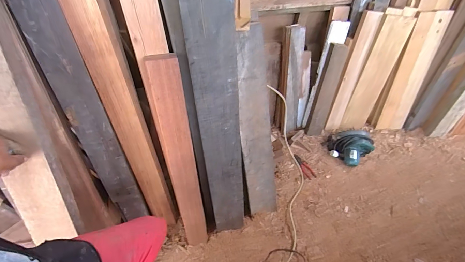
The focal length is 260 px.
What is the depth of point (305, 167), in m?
1.673
